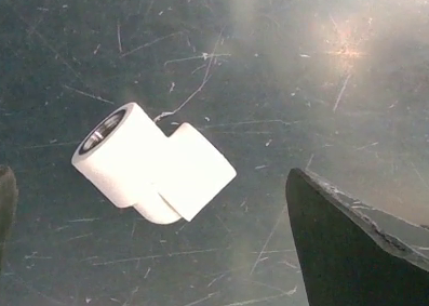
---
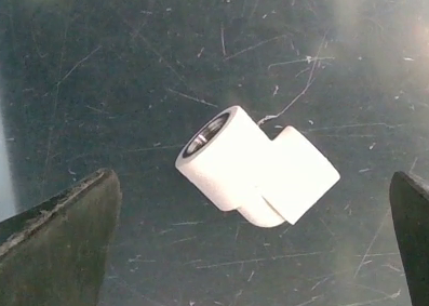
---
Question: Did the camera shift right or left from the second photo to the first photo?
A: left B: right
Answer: B

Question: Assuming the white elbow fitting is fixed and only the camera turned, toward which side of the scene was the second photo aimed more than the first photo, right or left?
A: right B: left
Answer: B

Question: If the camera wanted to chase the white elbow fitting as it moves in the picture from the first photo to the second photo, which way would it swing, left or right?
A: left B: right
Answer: B

